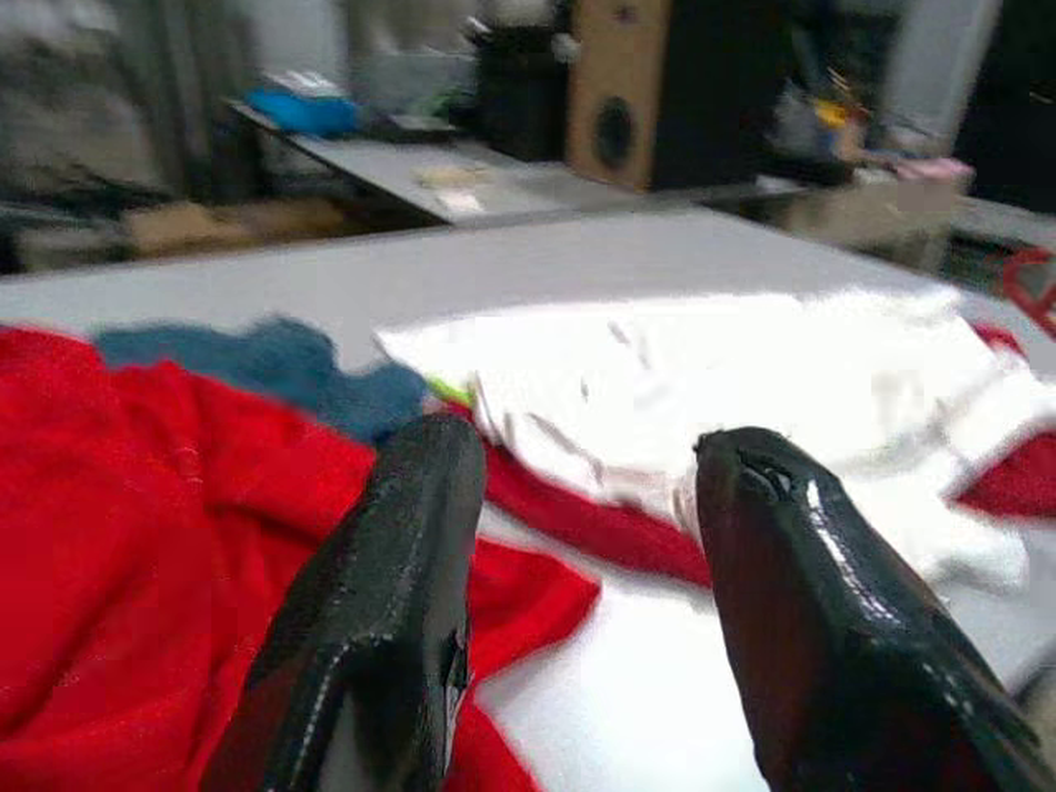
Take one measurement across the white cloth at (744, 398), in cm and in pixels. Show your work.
Physical span ≈ 44.1 cm
Edges: (382, 331), (1008, 448)
Apparent span = √((1008 - 382)² + (448 - 331)²) = 637 px
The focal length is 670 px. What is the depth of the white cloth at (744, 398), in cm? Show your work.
Distance = focal length × physical span / apparent span = 670 × 44.1 / 637 = 46.4 cm
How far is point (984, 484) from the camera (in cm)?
38.3
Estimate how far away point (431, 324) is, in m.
0.55
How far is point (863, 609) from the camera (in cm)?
6.1
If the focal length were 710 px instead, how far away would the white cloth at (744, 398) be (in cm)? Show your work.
Distance = focal length × physical span / apparent span = 710 × 44.1 / 637 = 49.2 cm
